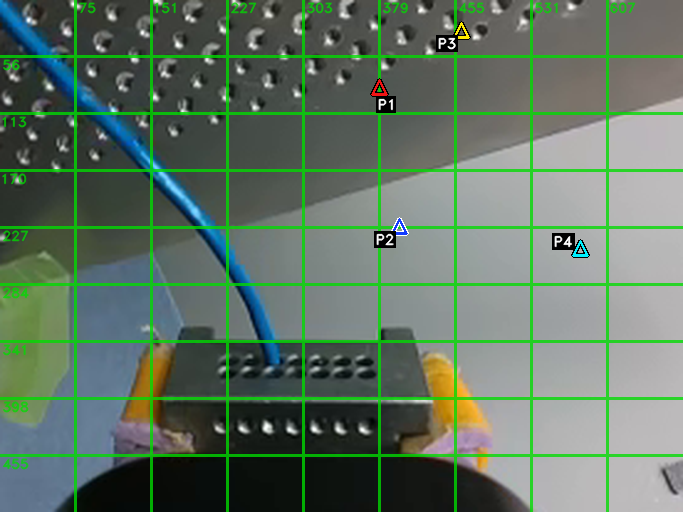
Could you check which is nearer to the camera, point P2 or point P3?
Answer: point P3
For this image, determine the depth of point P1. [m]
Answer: approx. 0.338 m
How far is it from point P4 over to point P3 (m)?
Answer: approx. 0.420 m
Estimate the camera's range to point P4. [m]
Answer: approx. 0.699 m
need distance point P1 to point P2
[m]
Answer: approx. 0.358 m
